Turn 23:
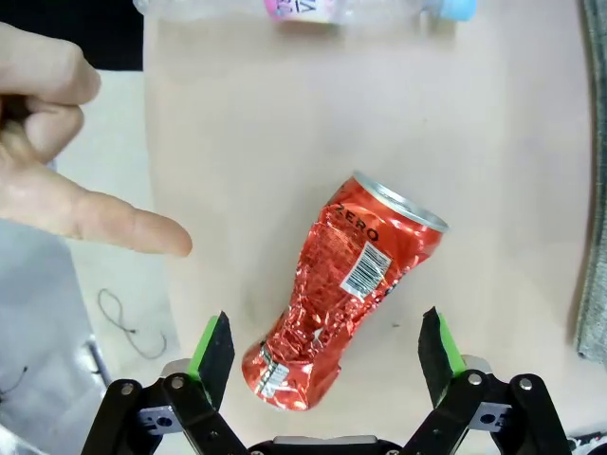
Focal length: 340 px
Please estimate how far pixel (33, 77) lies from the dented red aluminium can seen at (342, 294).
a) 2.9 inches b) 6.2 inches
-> b) 6.2 inches
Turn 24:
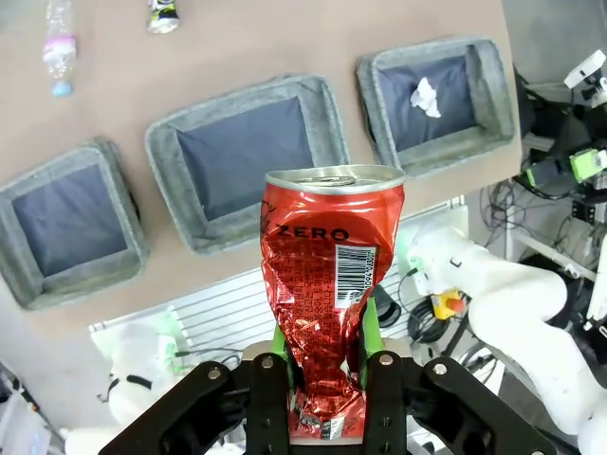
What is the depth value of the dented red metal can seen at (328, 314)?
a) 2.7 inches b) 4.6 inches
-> b) 4.6 inches
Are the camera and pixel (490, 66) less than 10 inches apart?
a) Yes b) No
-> b) No
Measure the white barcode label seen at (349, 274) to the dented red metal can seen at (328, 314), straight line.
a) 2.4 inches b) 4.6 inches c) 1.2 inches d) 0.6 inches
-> d) 0.6 inches
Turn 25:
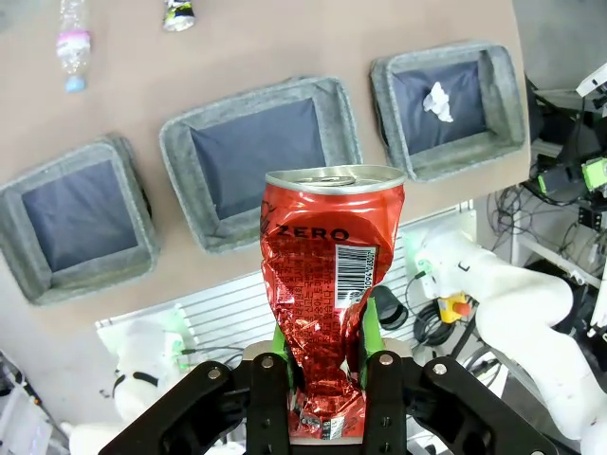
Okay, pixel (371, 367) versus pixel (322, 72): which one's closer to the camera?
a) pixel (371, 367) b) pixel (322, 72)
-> a) pixel (371, 367)
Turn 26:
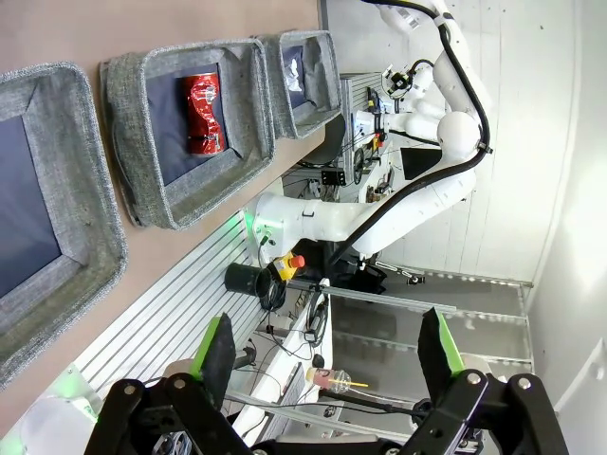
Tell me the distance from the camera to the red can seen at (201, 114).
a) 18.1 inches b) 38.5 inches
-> a) 18.1 inches
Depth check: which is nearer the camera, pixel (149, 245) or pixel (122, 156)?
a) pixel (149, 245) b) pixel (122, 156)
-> b) pixel (122, 156)
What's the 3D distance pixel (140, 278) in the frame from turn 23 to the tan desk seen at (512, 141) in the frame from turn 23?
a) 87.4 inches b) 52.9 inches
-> b) 52.9 inches
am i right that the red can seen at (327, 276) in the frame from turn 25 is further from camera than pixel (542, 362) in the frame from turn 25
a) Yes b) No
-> b) No
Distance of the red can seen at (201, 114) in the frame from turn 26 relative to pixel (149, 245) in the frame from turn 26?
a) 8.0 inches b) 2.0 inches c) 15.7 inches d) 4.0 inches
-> a) 8.0 inches
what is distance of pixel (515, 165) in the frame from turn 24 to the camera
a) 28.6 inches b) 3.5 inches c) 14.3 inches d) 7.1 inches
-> a) 28.6 inches
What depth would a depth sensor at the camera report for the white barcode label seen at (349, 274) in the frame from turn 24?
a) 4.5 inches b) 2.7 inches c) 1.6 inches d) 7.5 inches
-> a) 4.5 inches
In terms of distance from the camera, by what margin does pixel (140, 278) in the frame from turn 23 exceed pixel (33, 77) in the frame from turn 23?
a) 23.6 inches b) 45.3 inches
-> b) 45.3 inches
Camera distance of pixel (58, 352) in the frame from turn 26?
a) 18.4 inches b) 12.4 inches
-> b) 12.4 inches
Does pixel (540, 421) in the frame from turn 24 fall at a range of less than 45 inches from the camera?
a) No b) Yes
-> a) No
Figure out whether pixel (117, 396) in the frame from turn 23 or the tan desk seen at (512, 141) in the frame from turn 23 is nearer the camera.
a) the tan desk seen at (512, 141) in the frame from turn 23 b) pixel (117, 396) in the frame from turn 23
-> b) pixel (117, 396) in the frame from turn 23
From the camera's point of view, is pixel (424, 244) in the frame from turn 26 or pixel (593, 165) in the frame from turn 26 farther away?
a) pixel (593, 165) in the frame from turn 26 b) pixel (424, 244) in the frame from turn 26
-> b) pixel (424, 244) in the frame from turn 26
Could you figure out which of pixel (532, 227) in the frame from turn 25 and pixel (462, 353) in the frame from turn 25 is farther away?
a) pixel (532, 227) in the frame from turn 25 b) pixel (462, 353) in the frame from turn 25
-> a) pixel (532, 227) in the frame from turn 25
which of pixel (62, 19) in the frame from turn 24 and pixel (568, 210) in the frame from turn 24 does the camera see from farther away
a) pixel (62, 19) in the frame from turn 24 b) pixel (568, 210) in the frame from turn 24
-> b) pixel (568, 210) in the frame from turn 24
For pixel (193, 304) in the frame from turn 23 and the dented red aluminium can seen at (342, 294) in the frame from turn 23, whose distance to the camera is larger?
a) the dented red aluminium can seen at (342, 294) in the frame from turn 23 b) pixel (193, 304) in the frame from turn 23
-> b) pixel (193, 304) in the frame from turn 23
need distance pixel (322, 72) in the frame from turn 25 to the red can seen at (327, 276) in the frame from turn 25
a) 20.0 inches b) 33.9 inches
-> a) 20.0 inches
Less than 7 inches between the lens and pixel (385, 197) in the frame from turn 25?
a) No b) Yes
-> b) Yes
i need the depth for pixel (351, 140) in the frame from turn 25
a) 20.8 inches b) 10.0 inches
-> a) 20.8 inches
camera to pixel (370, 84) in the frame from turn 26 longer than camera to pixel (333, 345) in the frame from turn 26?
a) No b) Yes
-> a) No
